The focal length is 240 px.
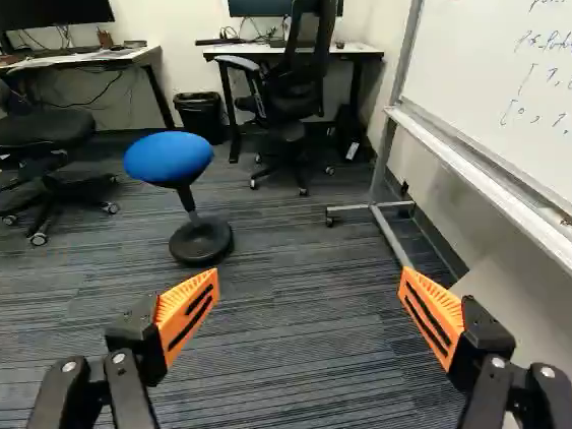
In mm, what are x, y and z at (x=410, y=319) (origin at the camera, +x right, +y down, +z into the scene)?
(536, 452, 984)

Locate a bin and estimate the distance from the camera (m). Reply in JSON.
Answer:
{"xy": [200, 118], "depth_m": 2.160}

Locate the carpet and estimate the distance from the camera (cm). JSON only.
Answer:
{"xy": [295, 373], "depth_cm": 86.4}

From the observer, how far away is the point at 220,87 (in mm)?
2250

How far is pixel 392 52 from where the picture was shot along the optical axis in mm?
1639

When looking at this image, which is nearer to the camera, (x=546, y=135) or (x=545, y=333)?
(x=546, y=135)

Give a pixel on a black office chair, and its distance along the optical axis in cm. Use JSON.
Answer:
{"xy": [300, 62], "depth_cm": 129.0}

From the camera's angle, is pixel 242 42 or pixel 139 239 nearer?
pixel 139 239

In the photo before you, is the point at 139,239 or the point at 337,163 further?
the point at 337,163

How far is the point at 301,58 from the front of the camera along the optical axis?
1.28 m

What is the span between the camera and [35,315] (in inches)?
42.78

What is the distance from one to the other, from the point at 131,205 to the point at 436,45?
1831 mm

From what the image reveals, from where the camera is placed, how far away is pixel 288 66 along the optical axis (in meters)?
1.26

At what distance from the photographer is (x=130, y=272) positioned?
49.22 inches

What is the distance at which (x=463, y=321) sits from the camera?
0.11 metres

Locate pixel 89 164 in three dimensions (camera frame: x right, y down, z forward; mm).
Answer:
(-1605, -411, 2097)

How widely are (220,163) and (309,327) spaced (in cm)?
157.0

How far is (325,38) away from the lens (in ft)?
4.03

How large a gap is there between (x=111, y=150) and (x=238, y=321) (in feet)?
6.90

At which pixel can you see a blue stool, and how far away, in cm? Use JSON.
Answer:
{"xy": [168, 158], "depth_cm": 91.3}

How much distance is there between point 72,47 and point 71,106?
0.53 meters
